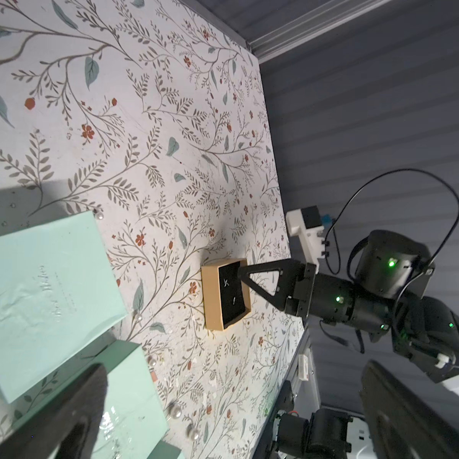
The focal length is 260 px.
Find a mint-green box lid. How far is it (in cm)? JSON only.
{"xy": [27, 287], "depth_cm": 16.9}
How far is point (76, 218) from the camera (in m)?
0.20
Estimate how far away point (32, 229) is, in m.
0.17
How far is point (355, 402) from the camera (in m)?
0.78
